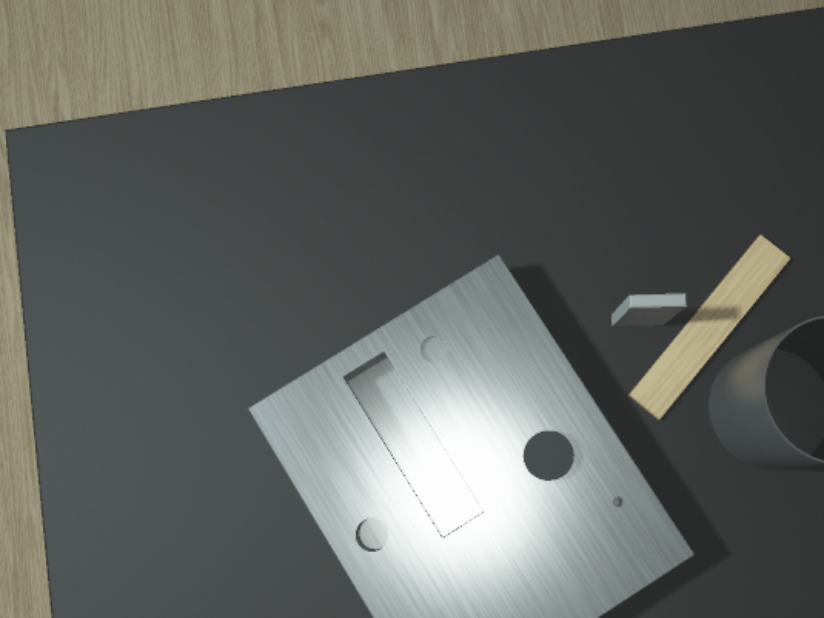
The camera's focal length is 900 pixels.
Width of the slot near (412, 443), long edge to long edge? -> 3cm
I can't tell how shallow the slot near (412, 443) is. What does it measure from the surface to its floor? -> 2cm
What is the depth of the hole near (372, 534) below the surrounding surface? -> 2cm
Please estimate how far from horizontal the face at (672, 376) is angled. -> 0 deg
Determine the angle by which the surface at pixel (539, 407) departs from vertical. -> 90 deg
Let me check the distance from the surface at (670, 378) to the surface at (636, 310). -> 6cm
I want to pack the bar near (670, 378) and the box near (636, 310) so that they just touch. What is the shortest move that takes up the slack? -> 1cm
